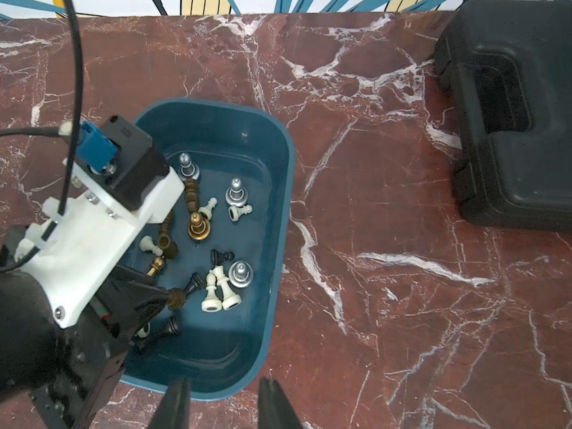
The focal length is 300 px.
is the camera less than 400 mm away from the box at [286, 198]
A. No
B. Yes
B
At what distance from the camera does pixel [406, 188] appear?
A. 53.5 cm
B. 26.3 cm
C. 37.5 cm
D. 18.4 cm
C
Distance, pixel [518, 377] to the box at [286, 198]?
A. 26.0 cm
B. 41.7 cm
A
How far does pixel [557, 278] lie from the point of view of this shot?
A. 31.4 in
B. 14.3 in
B
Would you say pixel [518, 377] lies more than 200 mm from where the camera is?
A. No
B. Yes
B
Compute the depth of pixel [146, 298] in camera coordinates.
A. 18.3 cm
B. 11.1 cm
A
